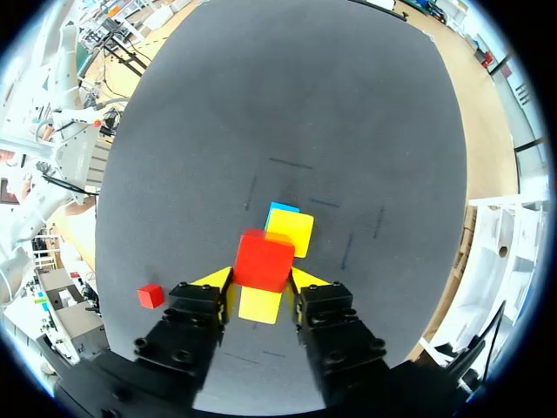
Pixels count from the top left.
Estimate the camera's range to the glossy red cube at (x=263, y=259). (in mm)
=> 97 mm
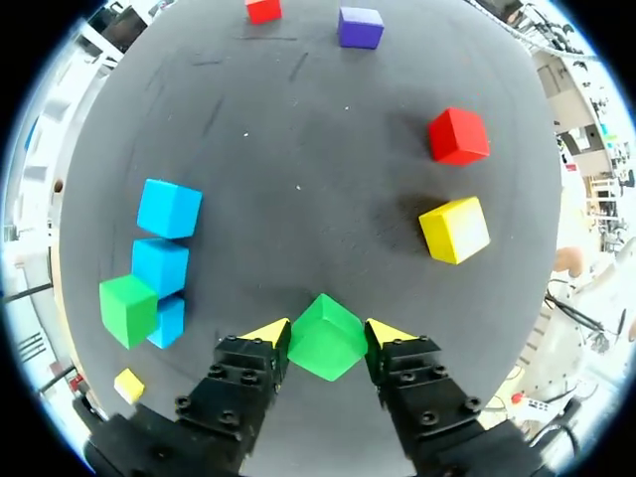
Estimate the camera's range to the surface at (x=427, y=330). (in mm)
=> 133 mm
